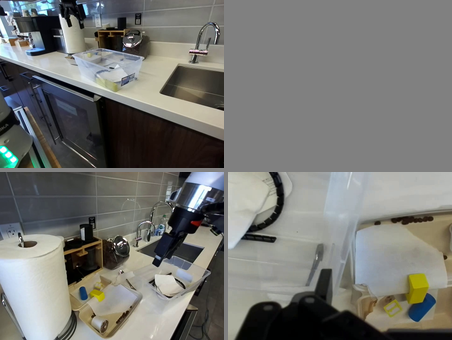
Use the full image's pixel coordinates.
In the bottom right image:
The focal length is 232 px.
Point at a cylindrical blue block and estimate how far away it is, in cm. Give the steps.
Position in the image: (421, 309)
Opposite edges: (410, 318), (432, 296)
Span in pixels = √((432 - 410)² + (318 - 296)²) = 31 px
Actual span ≈ 6.7 cm
Depth = focal length × actual span / span in pixels = 232 × 6.7 / 31 = 50.1 cm
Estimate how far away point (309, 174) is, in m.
0.341
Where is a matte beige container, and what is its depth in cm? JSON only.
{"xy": [439, 234], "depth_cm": 41.9}
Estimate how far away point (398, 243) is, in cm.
41.3
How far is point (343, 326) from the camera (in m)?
0.089
